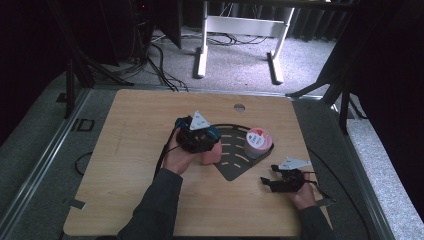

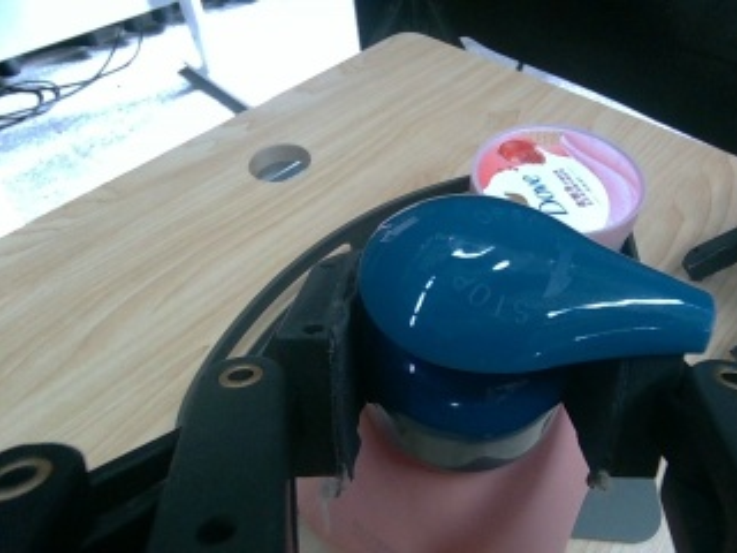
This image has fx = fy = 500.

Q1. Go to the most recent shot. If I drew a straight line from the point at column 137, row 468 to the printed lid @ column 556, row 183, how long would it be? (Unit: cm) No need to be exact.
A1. 25

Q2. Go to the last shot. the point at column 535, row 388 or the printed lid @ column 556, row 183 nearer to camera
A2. point at column 535, row 388

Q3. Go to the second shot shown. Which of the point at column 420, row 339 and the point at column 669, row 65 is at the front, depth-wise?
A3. point at column 420, row 339

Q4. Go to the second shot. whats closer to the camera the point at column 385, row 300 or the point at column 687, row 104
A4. point at column 385, row 300

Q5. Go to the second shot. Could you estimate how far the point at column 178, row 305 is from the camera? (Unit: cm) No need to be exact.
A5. 32

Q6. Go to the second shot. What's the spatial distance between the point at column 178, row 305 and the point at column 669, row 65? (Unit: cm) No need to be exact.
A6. 120

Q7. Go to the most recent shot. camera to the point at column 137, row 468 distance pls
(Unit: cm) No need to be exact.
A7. 7

